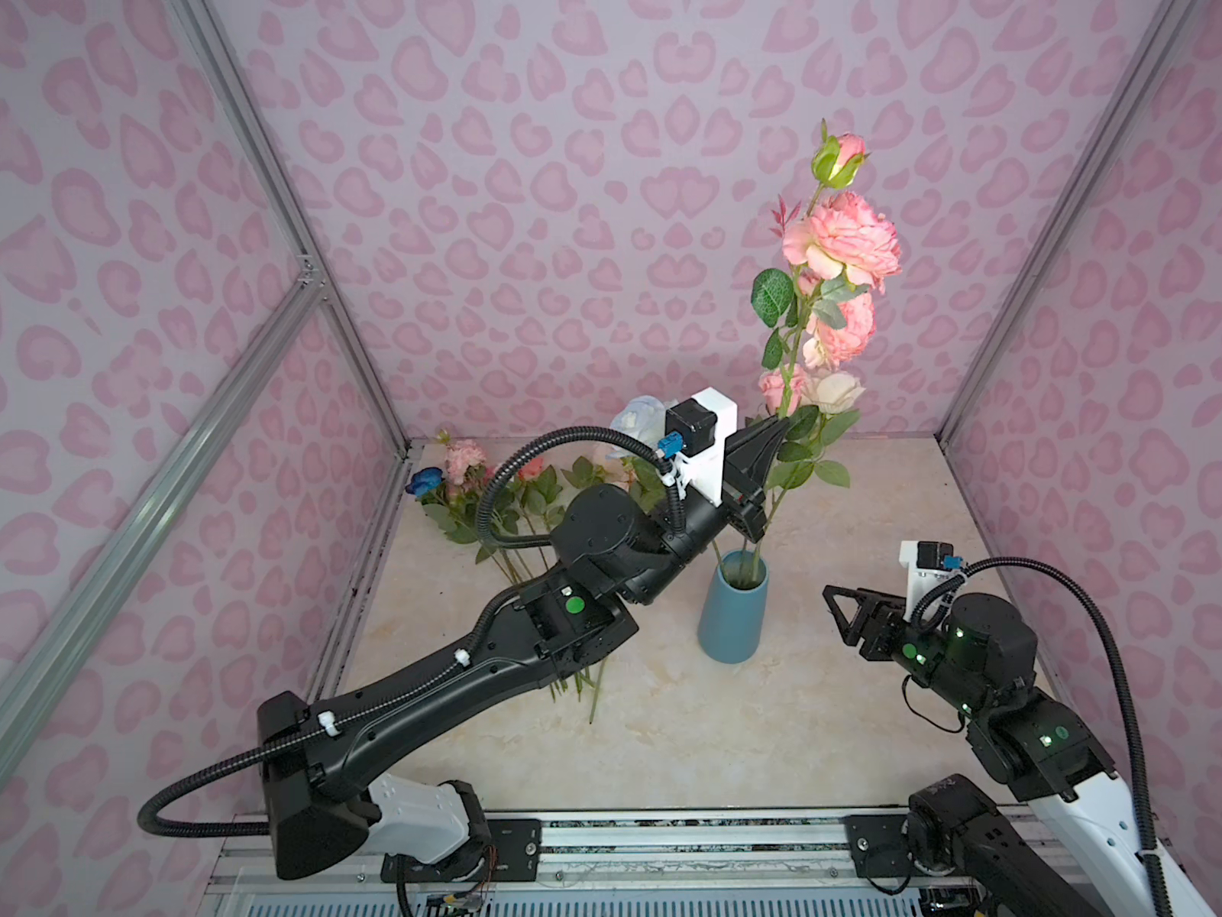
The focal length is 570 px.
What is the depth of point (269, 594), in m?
0.87
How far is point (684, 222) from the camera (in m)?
0.93
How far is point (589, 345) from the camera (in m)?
1.10
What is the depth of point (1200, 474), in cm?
71.5
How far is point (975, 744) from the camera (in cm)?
52.8
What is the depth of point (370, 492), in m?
1.17
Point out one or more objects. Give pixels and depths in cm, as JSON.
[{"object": "pink peony flower stem", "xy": [463, 455], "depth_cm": 104.6}, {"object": "dark blue small flower", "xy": [427, 481], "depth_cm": 107.0}]
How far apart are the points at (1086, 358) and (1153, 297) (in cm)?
12.9
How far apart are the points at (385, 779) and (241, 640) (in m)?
0.44
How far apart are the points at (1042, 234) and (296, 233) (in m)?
1.18
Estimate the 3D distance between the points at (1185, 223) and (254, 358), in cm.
123.5
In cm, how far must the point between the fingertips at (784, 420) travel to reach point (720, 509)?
10.6
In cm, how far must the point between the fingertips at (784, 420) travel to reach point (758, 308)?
13.3
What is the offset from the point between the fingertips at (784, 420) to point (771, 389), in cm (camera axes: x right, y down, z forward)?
2.2, -5.4, 15.2
